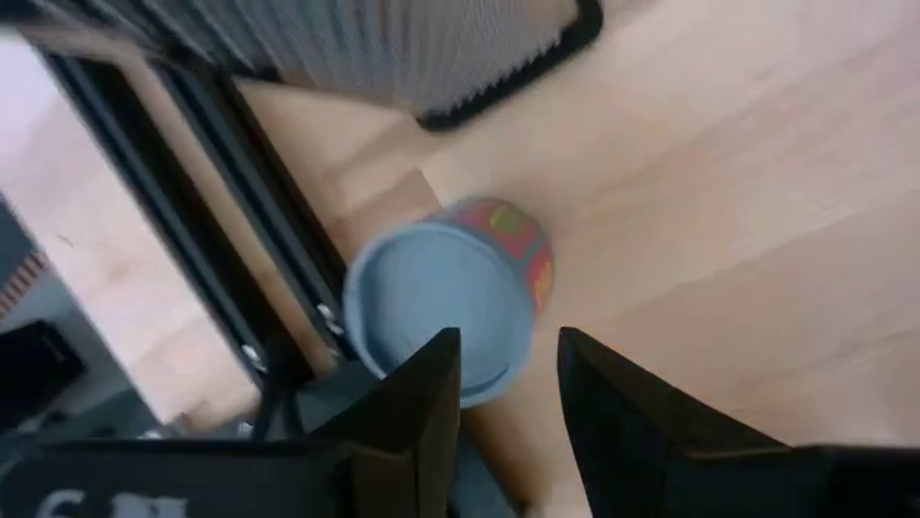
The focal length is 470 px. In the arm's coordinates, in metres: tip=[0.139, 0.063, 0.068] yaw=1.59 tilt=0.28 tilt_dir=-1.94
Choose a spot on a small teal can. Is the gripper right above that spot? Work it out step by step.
Small teal can: pixel (454, 272)
Where the gripper would land: (526, 299)
Offset right in the picture: about -0.023 m
Offset up in the picture: about 0.006 m
Picture right, in the arm's axes = (cos(yaw), sin(yaw)) = (cos(1.59), sin(1.59)) = (-0.019, 1.000)
Picture up, in the arm's axes = (-sin(yaw), cos(yaw)) = (-1.000, -0.019)
Move = offset right * picture right + offset up * picture up = -0.023 * (-0.019, 1.000) + 0.006 * (-1.000, -0.019) = (-0.006, -0.023) m
New position = tip + move = (0.139, 0.063) + (-0.006, -0.023) = (0.133, 0.040) m
Length of the move = sqrt((-0.006)^2 + (-0.023)^2) = 0.024 m
Lined up (within 0.02 m)? 0.024 >= 0.02, so no
